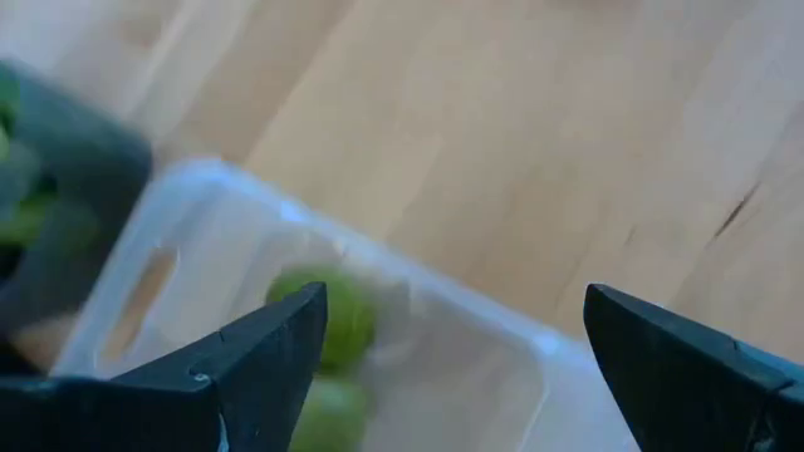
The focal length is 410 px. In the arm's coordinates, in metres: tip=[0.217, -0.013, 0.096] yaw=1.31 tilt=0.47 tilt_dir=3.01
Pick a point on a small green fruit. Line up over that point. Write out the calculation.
Small green fruit: at (344, 427)
Spot straight below the gripper: (439, 290)
Gap right in the picture ≈ -0.048 m
Gap up in the picture ≈ -0.068 m
Picture right, in the arm's axes = (cos(yaw), sin(yaw)) = (cos(1.31), sin(1.31)) = (0.258, 0.966)
Picture up, in the arm's axes = (-sin(yaw), cos(yaw)) = (-0.966, 0.258)
Move = gap right × picture right + gap up × picture up = -0.048 × (0.258, 0.966) + (-0.068) × (-0.966, 0.258) = (0.053, -0.064) m
Goal = tip + move = (0.217, -0.013) + (0.053, -0.064) = (0.270, -0.077) m
Distance to move = √(0.053² + (-0.064)²) = 0.083 m
Lined up before moving (within 0.02 m)? 0.083 ≥ 0.02, so no
